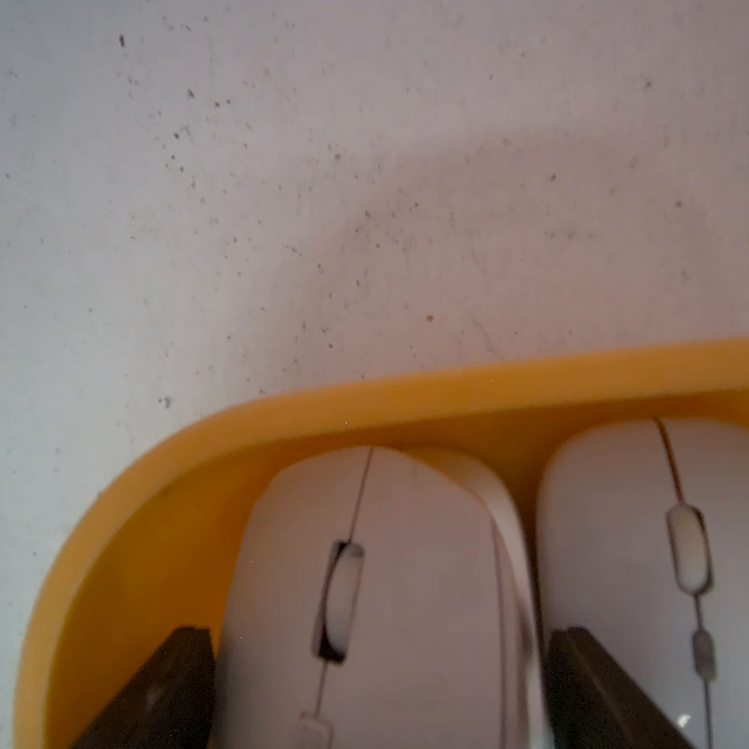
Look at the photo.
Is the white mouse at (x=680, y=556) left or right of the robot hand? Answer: right
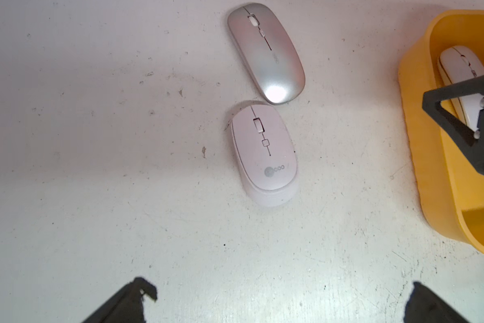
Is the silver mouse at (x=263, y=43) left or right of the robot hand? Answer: left
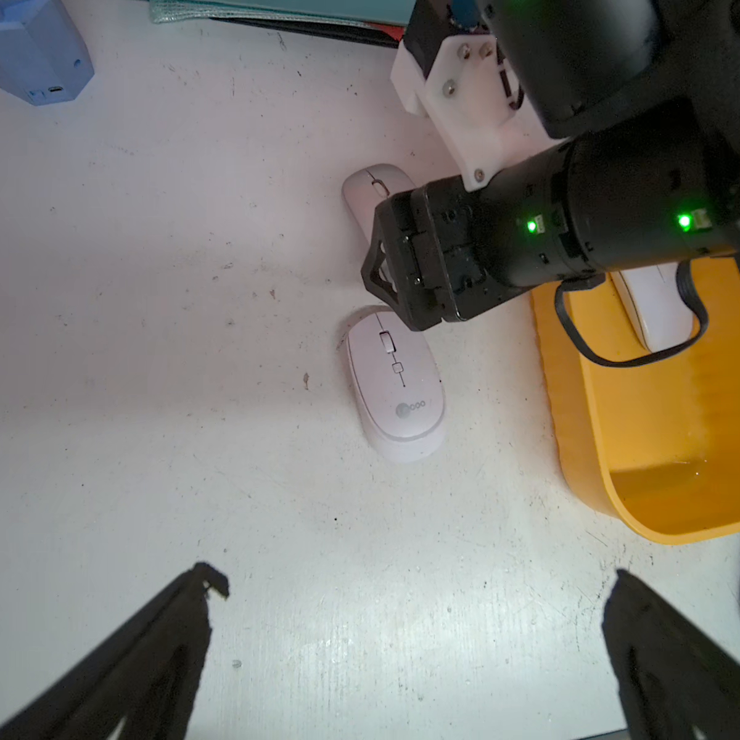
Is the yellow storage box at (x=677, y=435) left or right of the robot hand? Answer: right
